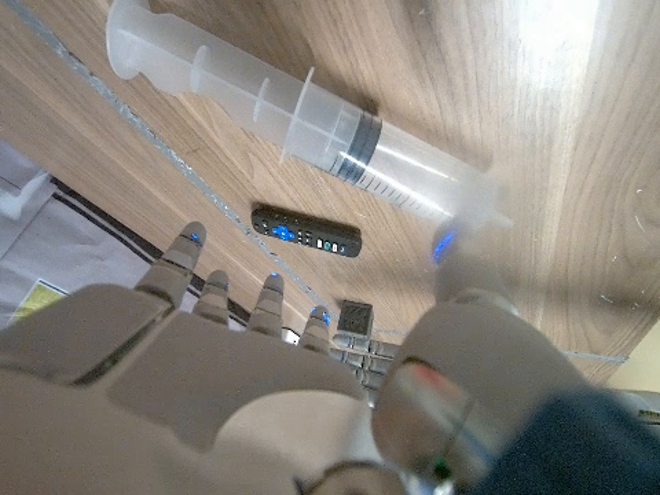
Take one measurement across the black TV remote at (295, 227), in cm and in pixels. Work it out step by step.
Actual span ≈ 13.0 cm
Edge pixels: (252, 217), (360, 244)
Apparent span = √((360 − 252)² + (244 − 217)²) = 111 px
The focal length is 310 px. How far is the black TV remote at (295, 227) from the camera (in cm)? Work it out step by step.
Depth = focal length × actual span / apparent span = 310 × 13.0 / 111 = 36.3 cm
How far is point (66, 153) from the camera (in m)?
0.392
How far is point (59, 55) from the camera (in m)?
0.266
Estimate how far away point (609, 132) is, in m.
0.195
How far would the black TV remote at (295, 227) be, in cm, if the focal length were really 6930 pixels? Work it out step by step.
Depth = focal length × actual span / apparent span = 6930 × 13.0 / 111 = 811.6 cm
